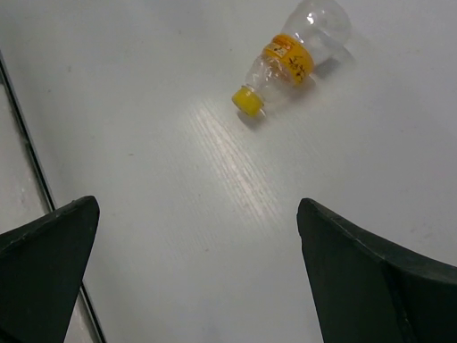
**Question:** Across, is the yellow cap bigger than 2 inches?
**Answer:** no

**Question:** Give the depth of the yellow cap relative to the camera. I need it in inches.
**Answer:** Roughly 14.8 inches from the viewpoint.

